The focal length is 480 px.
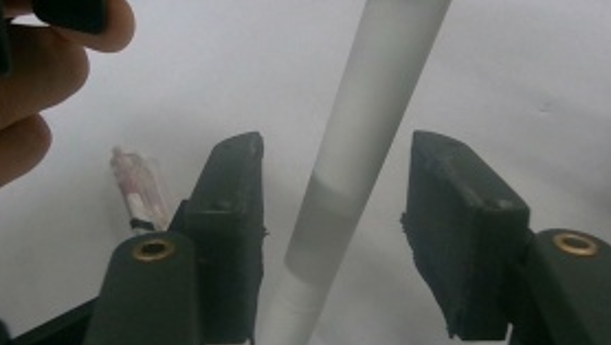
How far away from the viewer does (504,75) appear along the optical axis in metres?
0.174

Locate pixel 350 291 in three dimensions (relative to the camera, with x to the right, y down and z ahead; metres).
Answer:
(0.014, 0.038, 0.152)

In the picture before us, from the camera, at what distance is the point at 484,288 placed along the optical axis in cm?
7.9

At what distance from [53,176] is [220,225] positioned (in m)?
0.210

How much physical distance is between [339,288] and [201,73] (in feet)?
0.477

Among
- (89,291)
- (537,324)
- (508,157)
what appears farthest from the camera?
(89,291)

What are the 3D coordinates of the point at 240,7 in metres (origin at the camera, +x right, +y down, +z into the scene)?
(-0.037, -0.093, 0.270)

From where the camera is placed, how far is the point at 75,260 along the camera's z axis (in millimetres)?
208

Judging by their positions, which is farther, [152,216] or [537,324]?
[152,216]

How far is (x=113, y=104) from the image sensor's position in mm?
265

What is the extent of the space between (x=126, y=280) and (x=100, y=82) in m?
0.250

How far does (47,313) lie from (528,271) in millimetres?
194

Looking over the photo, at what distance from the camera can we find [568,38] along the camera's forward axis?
0.173 metres

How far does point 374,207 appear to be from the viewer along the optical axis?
6.50 inches

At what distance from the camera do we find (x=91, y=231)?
0.214 metres

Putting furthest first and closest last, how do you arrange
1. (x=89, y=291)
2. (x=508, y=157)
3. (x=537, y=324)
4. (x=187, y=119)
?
(x=187, y=119), (x=89, y=291), (x=508, y=157), (x=537, y=324)

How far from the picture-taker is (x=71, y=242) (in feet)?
0.705

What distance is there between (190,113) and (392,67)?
0.564 ft

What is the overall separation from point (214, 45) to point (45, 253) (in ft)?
0.440

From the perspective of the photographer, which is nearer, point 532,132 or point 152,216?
point 532,132

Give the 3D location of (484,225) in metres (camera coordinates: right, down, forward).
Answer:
(0.028, 0.008, 0.075)

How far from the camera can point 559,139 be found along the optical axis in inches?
6.01
